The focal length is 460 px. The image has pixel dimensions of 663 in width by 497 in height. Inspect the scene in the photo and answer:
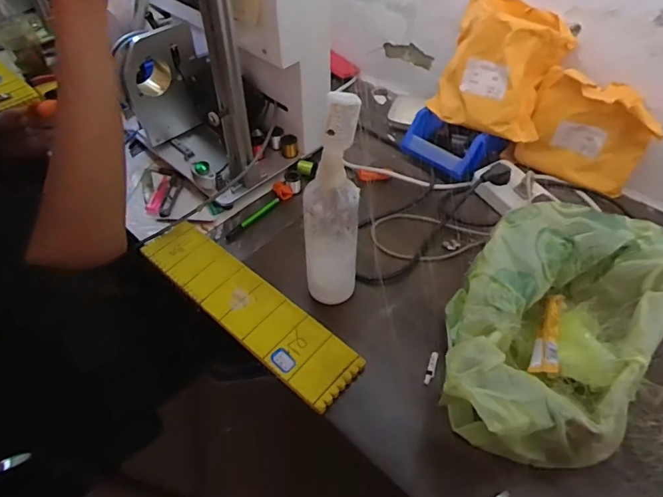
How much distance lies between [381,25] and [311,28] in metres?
0.309

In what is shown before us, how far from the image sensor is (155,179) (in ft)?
2.716

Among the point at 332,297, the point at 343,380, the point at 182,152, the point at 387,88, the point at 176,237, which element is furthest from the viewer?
the point at 387,88

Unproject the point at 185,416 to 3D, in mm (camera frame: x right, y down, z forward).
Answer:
(-396, 453, 1265)

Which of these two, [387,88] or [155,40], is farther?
[387,88]

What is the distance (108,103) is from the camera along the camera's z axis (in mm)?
486

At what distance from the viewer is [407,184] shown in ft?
2.476

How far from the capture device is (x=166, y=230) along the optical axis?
721 mm

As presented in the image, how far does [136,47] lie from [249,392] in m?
1.008

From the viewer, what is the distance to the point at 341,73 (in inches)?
40.19

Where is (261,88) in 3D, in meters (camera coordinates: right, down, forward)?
(-0.119, -0.270, 0.768)

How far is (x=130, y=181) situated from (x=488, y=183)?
0.611 metres

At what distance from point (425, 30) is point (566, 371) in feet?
2.148

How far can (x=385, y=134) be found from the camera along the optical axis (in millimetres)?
868

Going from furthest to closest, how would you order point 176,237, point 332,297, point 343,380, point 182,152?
point 182,152 → point 176,237 → point 332,297 → point 343,380

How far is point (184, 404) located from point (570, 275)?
41.02 inches

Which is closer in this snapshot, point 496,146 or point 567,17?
point 567,17

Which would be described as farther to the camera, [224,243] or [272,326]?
[224,243]

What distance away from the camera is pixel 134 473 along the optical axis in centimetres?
119.4

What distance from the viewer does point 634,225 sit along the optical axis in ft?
1.826

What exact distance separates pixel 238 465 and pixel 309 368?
3.272 feet

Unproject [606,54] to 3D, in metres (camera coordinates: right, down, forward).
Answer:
(0.394, -0.280, 0.664)

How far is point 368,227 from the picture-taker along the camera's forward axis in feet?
2.314
